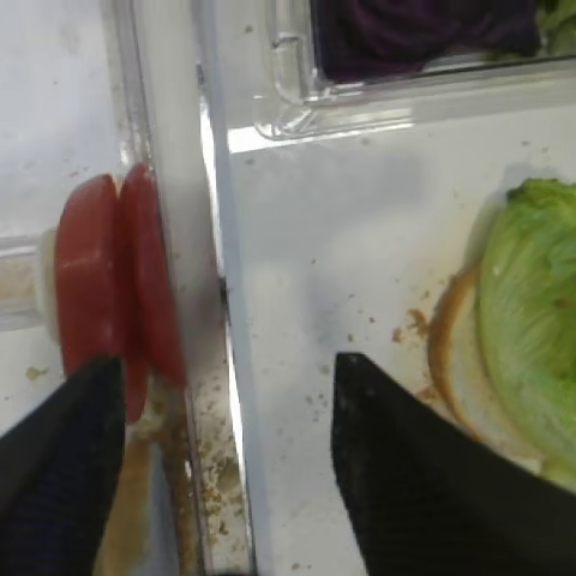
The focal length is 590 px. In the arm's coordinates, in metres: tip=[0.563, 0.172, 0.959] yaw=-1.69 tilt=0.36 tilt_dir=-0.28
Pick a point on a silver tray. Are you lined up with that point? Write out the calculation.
Silver tray: at (213, 276)
Spot straight below the gripper: (206, 319)
Error right in the image ≈ 0.003 m
Error up in the image ≈ 0.017 m
Image right, in the arm's axes = (cos(yaw), sin(yaw)) = (cos(-1.69), sin(-1.69)) = (-0.119, -0.993)
Image up, in the arm's axes = (-sin(yaw), cos(yaw)) = (0.993, -0.119)
Move = error right × image right + error up × image up = 0.003 × (-0.119, -0.993) + 0.017 × (0.993, -0.119) = (0.017, -0.005) m
Target = tip + move = (0.563, 0.172) + (0.017, -0.005) = (0.580, 0.167) m
Length of the move = √(0.017² + (-0.005)²) = 0.018 m
Lined up (within 0.02 m)? 0.018 < 0.02, so yes
